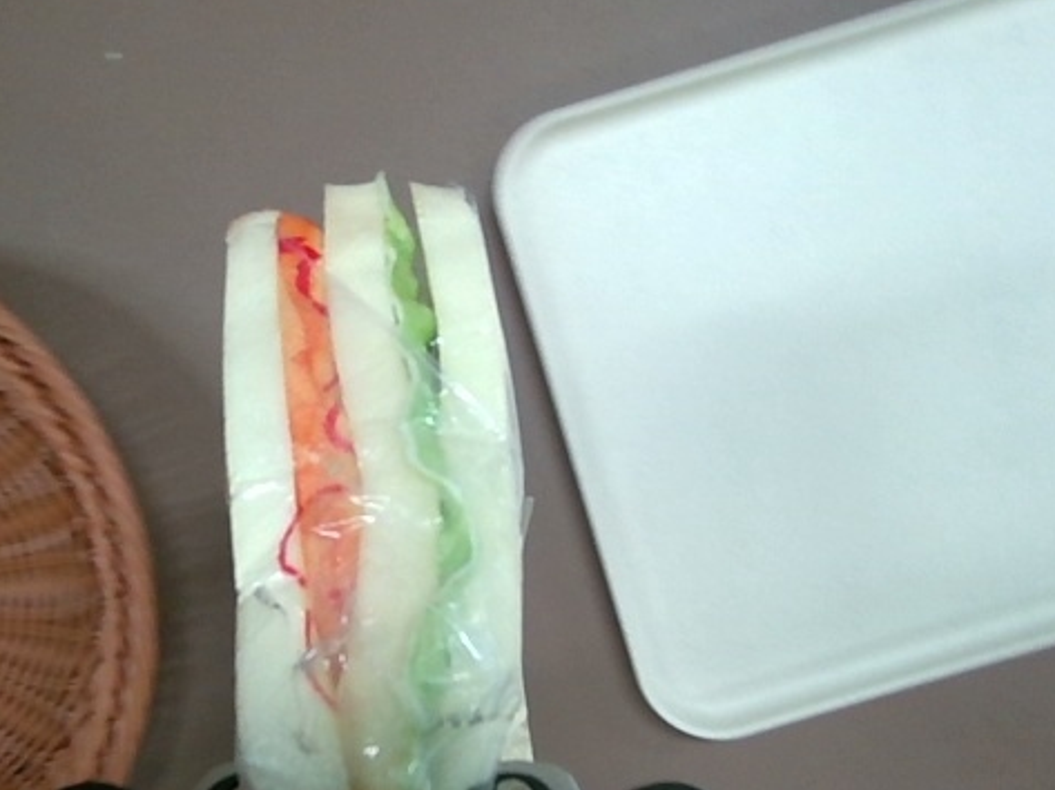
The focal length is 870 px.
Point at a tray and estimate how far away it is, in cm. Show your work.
Location: (862, 326)
Edges: (823, 30), (1012, 656)
Size in the image = sqrt((1012 - 823)^2 + (656 - 30)^2) = 654 px
Actual size ≈ 27.2 cm
Distance from the camera = focal length * actual size / size in the image = 870 * 27.2 / 654 = 36.2 cm
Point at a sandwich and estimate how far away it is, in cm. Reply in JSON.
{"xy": [369, 547], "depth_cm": 13.4}
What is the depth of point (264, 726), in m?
0.123
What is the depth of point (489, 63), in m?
0.364
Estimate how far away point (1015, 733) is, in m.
0.360
